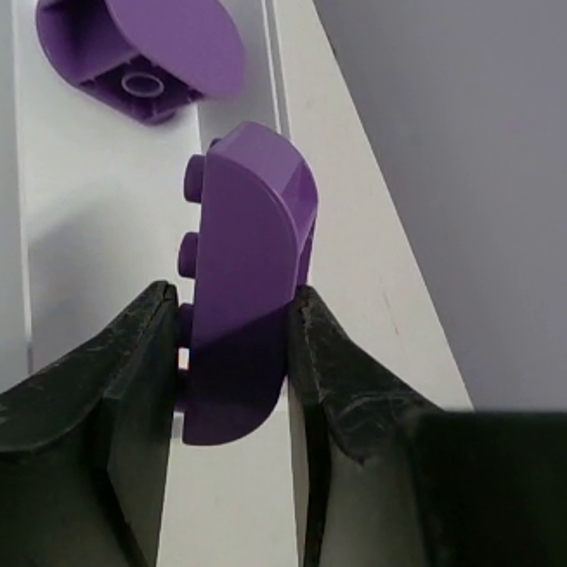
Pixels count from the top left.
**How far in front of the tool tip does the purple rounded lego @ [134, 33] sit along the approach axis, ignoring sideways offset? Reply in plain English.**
The forward distance from the fingertips along the gripper's pointing direction to the purple rounded lego @ [134, 33] is 8 centimeters.

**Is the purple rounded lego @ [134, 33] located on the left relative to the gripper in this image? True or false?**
true

